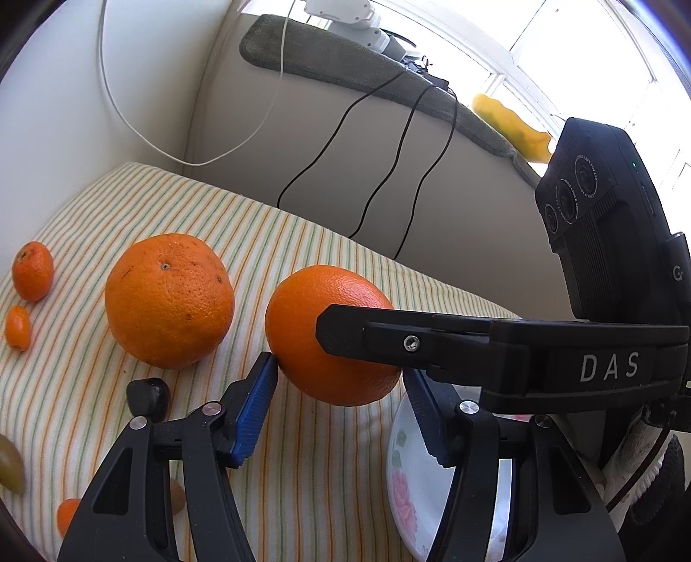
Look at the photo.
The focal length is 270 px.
lens-to-dark grape near (149, 396) distance (centimetres) ... 9.5
viewer distance to the spot at pixel (549, 261) (centimetres) ... 45.9
deeper object, the spot at pixel (308, 182) vs the spot at pixel (205, 248) ... spot at pixel (308, 182)
